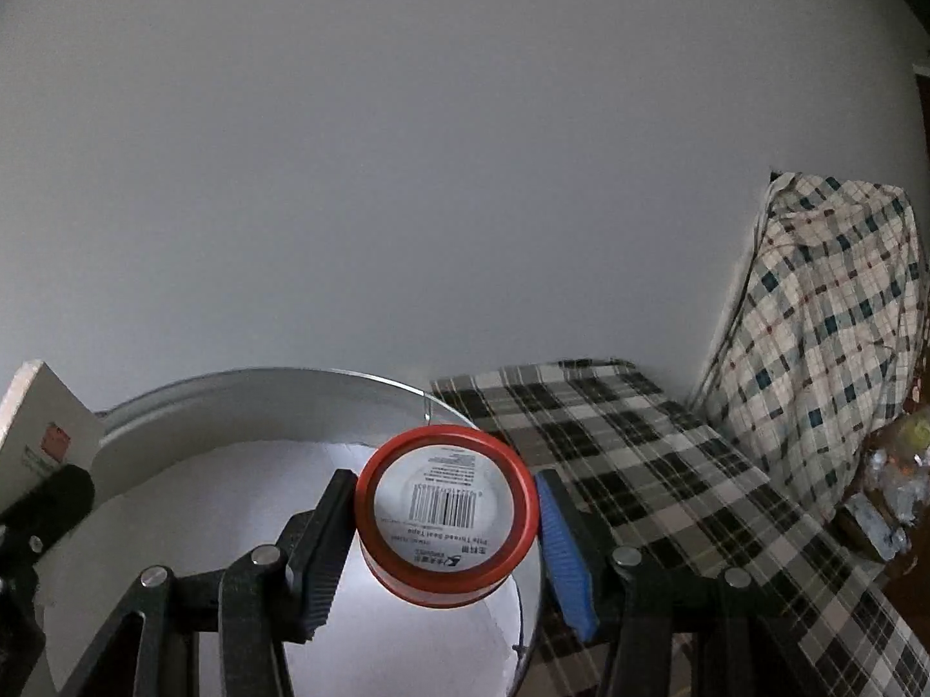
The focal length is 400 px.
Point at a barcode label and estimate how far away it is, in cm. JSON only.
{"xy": [433, 506], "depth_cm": 10.1}
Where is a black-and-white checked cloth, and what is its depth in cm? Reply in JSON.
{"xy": [662, 480], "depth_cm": 25.1}
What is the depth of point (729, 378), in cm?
44.3
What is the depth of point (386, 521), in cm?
9.8
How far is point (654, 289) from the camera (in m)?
0.396
